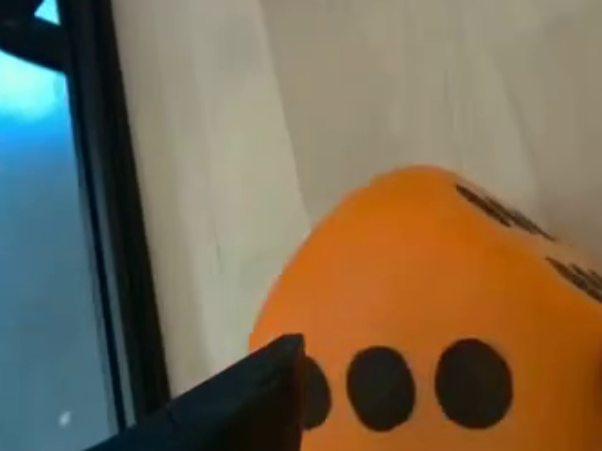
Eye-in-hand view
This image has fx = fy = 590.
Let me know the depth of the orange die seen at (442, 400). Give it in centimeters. About 11.0 cm.
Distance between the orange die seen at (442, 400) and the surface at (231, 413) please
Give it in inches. About 2.0 in.
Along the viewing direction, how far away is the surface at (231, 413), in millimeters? About 75 mm.
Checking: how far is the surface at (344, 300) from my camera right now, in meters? About 0.127 m.
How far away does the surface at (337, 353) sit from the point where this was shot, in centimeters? About 12.6 cm.
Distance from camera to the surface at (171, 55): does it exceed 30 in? No.
